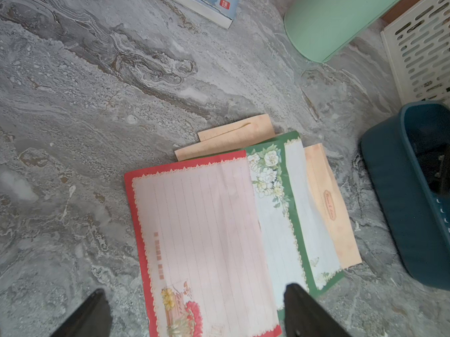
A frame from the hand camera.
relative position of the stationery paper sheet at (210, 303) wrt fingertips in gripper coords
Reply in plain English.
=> To get to the stationery paper sheet at (210, 303): 1.3 cm right, 11.6 cm down and 7.3 cm forward.
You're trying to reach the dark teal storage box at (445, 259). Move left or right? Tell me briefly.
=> Should be right.
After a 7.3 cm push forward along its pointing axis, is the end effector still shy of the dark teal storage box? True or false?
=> true
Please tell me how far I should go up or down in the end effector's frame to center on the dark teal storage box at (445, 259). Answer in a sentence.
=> The gripper's vertical error to the dark teal storage box at (445, 259), expressed in its own frame, is 11.5 cm down.
